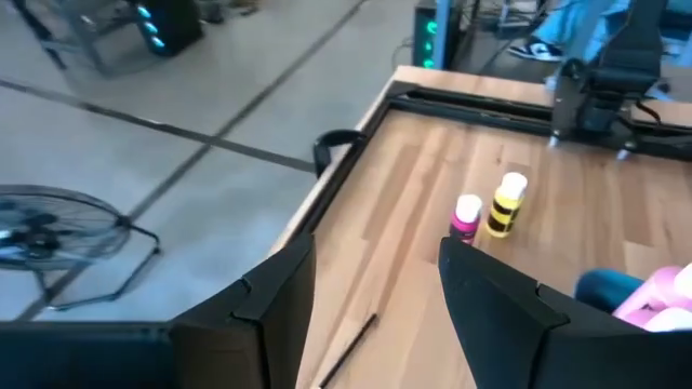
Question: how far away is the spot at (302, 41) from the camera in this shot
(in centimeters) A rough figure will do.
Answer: 314 cm

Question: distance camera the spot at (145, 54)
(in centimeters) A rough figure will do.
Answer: 314 cm

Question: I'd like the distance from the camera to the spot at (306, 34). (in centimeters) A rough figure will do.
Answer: 325 cm

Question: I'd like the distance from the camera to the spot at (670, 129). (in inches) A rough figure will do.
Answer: 23 in

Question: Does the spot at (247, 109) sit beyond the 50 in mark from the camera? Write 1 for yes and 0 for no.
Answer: 1

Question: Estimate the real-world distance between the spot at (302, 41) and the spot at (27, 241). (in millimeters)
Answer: 2592 mm

